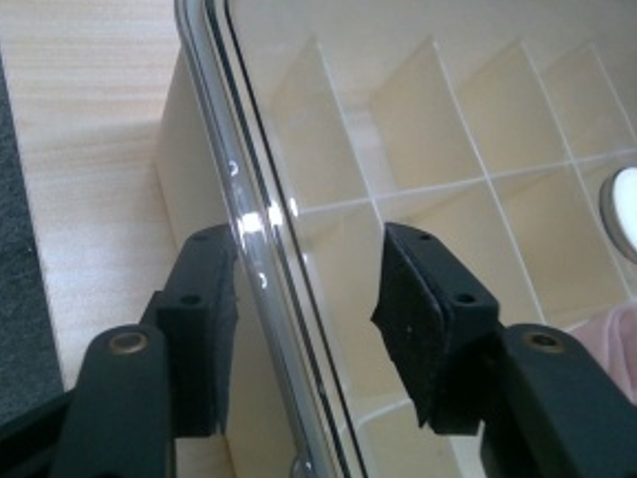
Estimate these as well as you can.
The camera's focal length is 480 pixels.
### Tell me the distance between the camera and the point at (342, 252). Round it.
That's 18cm.

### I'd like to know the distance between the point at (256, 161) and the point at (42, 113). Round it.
Best guess: 11cm.

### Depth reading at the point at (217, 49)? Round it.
I'd say 11cm.

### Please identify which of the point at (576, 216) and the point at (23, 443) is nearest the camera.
The point at (23, 443).

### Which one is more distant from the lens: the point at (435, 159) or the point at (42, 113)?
It would be the point at (435, 159).

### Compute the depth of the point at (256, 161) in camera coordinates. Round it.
10cm or so.

